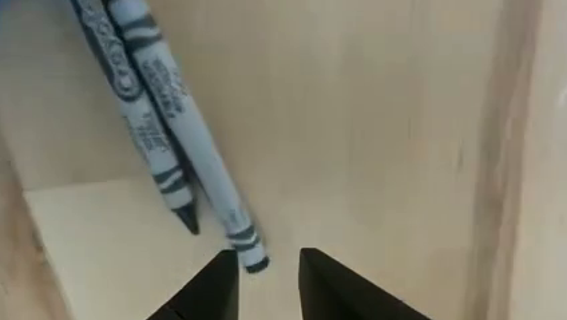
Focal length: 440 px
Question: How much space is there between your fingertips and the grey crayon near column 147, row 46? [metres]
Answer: 0.06 metres.

